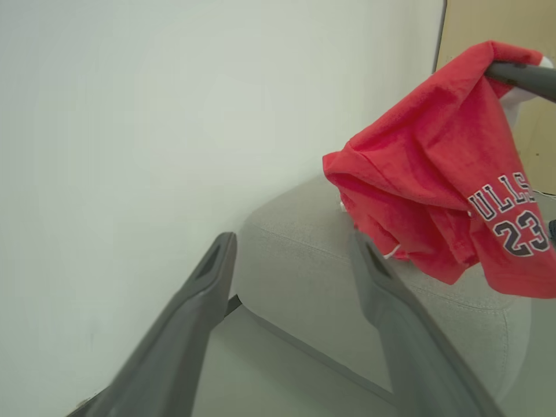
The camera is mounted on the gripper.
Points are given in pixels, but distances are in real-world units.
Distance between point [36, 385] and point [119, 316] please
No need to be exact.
16 cm.
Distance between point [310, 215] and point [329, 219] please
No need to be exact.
4 cm.
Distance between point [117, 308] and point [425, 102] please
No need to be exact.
61 cm.
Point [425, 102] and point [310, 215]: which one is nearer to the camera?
Point [425, 102].
